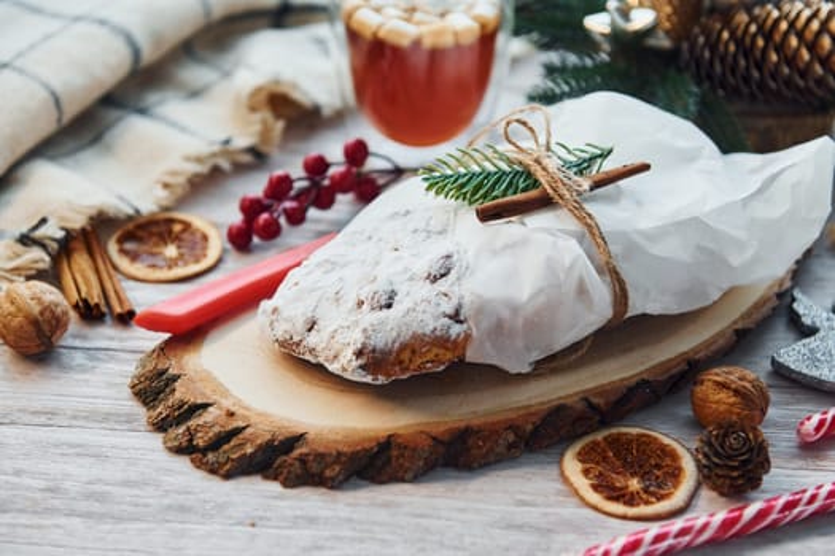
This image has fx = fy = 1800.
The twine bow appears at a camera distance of 29.5 inches.
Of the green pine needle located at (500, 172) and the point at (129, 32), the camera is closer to the green pine needle located at (500, 172).
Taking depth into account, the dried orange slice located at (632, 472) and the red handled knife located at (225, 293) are 7.9 inches apart.
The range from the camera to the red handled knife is 31.4 inches.
